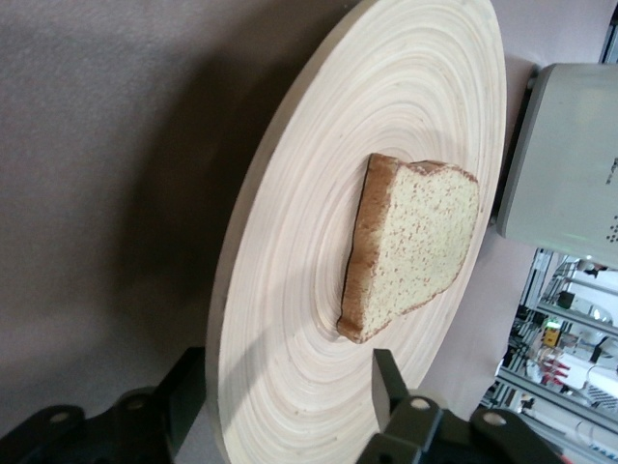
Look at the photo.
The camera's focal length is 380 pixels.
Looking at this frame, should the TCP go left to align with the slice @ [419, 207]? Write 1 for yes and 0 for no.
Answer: 0
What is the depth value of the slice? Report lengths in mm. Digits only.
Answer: 241
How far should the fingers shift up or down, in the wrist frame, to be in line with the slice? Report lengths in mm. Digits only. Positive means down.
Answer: -74
